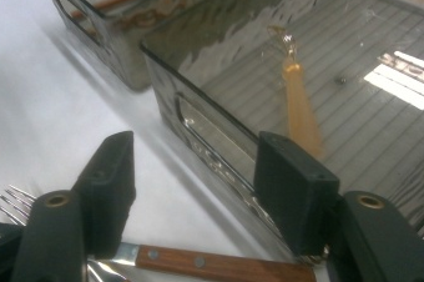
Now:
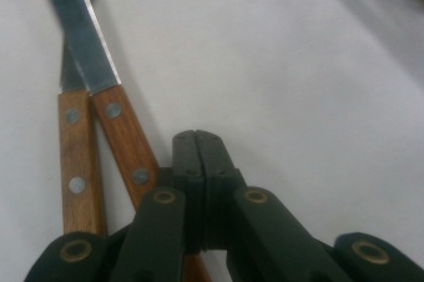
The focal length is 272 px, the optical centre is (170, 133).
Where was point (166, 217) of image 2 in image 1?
on the gripper
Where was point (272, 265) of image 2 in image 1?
on the gripper
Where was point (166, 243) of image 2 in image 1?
on the gripper
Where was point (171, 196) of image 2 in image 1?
on the gripper
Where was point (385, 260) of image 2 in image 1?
on the gripper
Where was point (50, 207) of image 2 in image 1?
out of view
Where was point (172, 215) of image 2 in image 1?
on the gripper
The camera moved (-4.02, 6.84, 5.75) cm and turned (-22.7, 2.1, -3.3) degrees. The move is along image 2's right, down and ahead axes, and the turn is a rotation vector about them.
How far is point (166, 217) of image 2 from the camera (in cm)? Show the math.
Match in image 1: it moves with the camera, so can't triangulate
Depth by eye ≈ 6.0 cm
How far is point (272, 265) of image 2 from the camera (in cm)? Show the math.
Match in image 1: it moves with the camera, so can't triangulate
Depth by eye ≈ 4.9 cm
